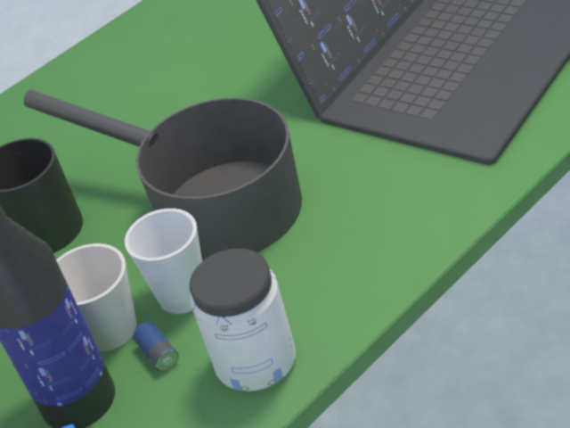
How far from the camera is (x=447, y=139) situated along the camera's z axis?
4.018 feet

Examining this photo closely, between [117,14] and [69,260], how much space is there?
2165 millimetres

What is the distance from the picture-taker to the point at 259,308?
95.9 centimetres

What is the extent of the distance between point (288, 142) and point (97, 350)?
300 millimetres

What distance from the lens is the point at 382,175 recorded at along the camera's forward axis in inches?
47.99

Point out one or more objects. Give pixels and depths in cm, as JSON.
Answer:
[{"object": "laptop", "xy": [425, 66], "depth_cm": 133.4}, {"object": "cup", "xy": [93, 280], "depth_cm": 111.6}]

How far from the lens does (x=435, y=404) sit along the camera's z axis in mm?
1920

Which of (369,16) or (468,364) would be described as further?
(468,364)

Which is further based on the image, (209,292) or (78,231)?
(78,231)

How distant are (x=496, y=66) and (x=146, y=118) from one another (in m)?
0.448

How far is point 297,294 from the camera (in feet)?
3.632

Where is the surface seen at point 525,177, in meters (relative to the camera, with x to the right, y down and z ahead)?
(0.262, -0.039, 1.171)

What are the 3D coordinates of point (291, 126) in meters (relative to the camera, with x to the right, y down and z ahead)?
(0.008, -0.108, 1.318)

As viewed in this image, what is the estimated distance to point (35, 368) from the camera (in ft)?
3.177

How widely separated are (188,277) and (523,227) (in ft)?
4.139

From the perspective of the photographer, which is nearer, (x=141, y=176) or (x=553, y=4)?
(x=141, y=176)

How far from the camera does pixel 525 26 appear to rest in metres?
1.359

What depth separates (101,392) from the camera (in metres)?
1.026
